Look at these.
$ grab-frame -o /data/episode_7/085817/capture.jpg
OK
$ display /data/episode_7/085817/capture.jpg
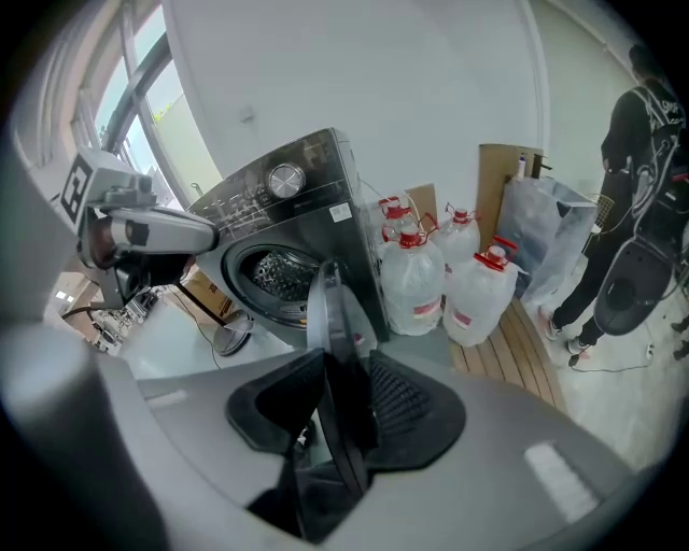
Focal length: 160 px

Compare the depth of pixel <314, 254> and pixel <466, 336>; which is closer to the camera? Going with pixel <314, 254>.
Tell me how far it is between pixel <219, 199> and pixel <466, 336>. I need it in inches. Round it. Around 40 inches.
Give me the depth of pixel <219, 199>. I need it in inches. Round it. 11 inches from the camera.
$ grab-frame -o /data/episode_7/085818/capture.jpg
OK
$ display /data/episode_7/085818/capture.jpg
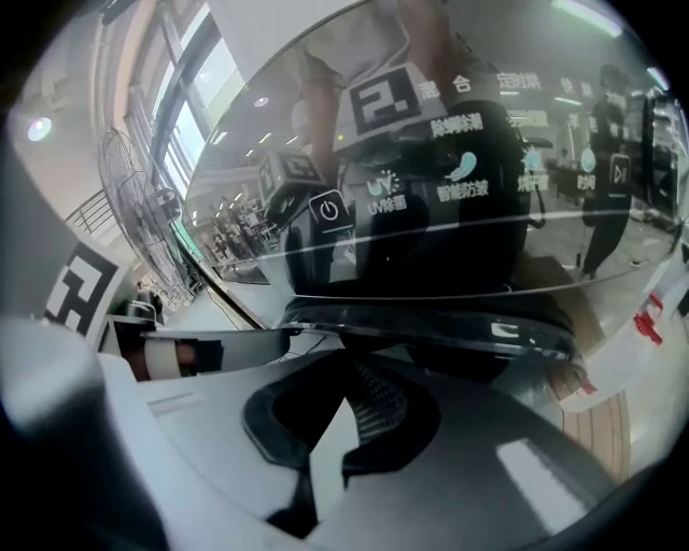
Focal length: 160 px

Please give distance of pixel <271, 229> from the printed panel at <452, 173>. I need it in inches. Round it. Looks like 4 inches.
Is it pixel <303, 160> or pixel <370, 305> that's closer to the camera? Pixel <303, 160> is in front.
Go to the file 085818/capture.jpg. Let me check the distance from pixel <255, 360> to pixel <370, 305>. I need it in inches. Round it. Estimated: 4 inches.
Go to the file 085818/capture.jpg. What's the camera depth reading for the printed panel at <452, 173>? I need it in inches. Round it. I'd say 2 inches.
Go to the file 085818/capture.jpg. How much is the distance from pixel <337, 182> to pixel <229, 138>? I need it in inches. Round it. approx 3 inches
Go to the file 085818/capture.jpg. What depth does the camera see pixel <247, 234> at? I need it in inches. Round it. The depth is 5 inches.
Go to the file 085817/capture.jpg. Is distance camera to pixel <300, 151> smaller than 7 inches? No.
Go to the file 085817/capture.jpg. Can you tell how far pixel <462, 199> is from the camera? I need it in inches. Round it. Depth: 37 inches.
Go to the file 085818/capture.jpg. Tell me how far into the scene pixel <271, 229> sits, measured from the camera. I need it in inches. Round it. It's 4 inches away.
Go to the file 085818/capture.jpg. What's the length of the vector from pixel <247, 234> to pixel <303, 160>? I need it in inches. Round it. It comes to 3 inches.
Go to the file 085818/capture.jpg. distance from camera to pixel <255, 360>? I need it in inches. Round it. It's roughly 4 inches from the lens.
